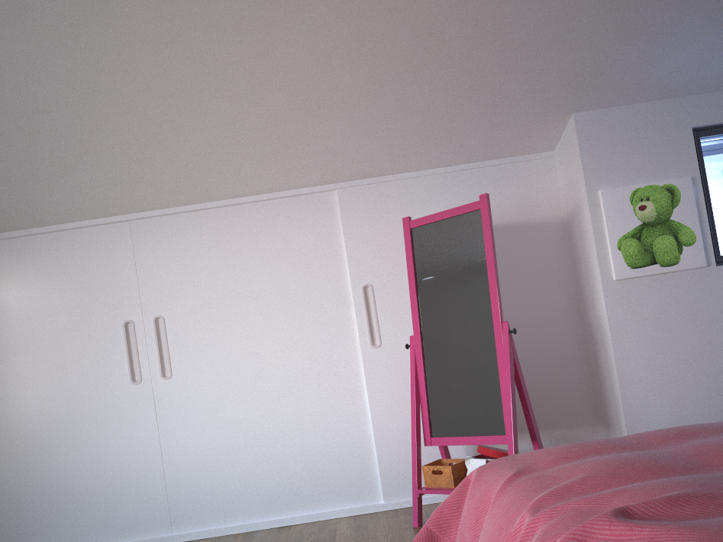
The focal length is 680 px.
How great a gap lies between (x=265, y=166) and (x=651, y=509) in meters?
2.51

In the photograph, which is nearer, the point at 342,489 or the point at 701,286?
the point at 701,286

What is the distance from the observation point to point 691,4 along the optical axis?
2.72m

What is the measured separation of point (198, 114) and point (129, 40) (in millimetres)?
516

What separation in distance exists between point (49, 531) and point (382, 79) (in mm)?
2842

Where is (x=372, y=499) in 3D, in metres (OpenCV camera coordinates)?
(0.06, 1.21, 3.52)

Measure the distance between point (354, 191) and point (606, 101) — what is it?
1.32 metres

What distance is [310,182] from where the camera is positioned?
362 cm

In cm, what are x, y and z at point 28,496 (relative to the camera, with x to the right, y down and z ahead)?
(-176, 119, 350)

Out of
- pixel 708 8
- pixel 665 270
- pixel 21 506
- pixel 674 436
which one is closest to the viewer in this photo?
pixel 674 436

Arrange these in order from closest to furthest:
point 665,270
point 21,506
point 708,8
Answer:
point 708,8
point 665,270
point 21,506

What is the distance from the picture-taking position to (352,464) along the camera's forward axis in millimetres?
3535

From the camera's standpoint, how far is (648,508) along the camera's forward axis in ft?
4.37

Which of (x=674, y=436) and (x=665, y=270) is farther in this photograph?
(x=665, y=270)

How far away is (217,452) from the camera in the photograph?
353 cm

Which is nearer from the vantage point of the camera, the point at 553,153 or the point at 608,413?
the point at 608,413

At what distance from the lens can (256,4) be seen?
7.73 ft

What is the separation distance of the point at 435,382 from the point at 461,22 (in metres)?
1.60

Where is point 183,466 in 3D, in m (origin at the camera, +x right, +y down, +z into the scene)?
(-0.95, 1.04, 3.52)

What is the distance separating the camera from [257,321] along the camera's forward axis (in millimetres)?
3615

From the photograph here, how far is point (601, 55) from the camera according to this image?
9.66ft

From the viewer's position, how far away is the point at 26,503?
3.49 meters

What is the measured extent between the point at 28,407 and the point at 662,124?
3.55 meters
